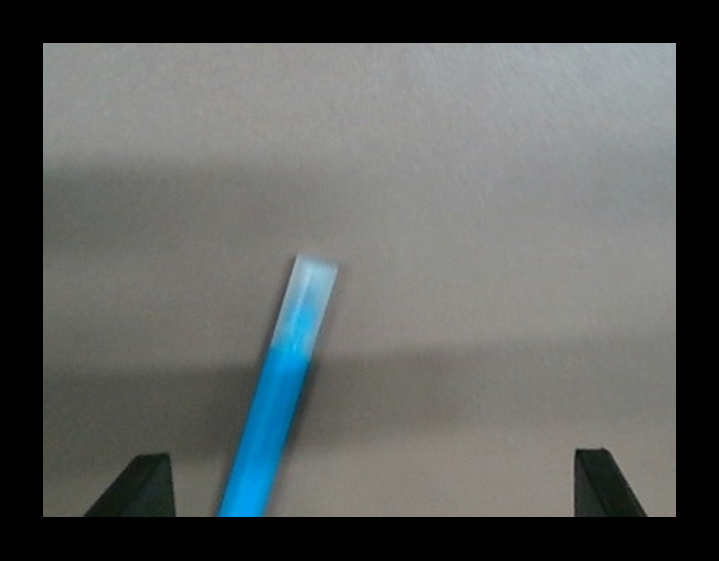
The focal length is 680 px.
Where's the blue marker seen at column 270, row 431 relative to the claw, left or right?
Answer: left
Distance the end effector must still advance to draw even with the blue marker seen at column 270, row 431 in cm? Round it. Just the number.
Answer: 8
